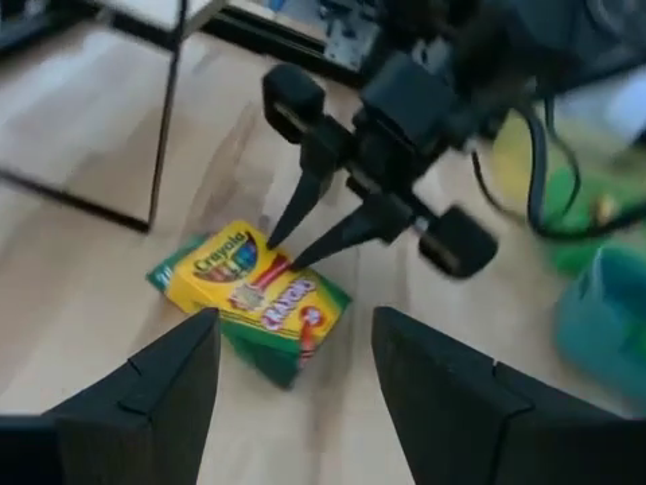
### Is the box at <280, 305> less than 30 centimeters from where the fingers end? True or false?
True

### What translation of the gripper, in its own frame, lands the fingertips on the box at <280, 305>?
Right: 0.2 centimeters; down: 6.9 centimeters; forward: 14.2 centimeters

